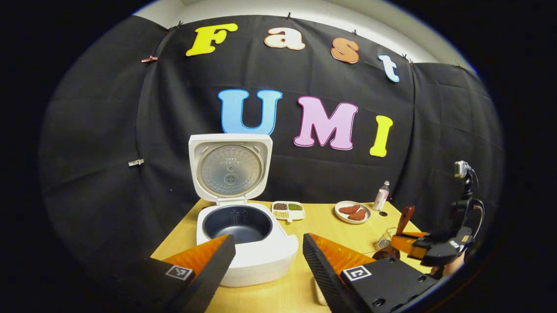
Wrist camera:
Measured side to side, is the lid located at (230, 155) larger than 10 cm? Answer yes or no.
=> Yes.
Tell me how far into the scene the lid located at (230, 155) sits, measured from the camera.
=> Approx. 43.1 cm.
